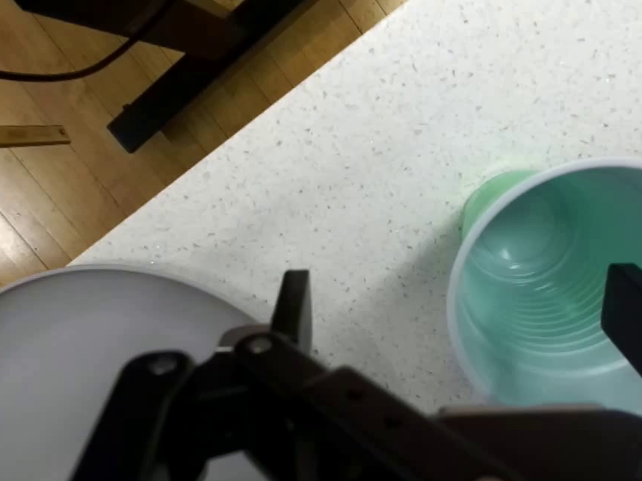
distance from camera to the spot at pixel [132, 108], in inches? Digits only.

43.1

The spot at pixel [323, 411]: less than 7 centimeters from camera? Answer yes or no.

no

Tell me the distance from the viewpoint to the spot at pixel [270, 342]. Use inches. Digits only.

4.5

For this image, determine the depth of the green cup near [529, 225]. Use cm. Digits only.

26.2

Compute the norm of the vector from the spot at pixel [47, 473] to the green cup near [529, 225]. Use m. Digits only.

0.317

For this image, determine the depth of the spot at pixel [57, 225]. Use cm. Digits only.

126.1

